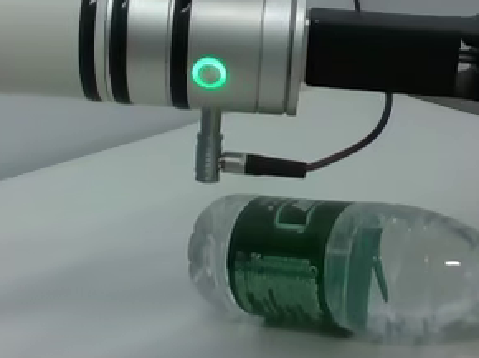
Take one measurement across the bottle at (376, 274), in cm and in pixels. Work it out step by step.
Physical size ≈ 6.1 cm
Edge pixels: (372, 339), (381, 204)
Apparent size = √((381 − 372)² + (339 − 204)²) = 135 px
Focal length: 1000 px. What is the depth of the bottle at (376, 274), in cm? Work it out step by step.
Distance = focal length × physical size ÷ apparent size = 1000 × 6.1 ÷ 135 = 45.2 cm
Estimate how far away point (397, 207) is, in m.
0.460
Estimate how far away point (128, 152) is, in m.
0.834
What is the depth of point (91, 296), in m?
0.572
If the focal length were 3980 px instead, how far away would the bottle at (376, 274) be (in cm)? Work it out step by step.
Distance = focal length × physical size ÷ apparent size = 3980 × 6.1 ÷ 135 = 179.8 cm
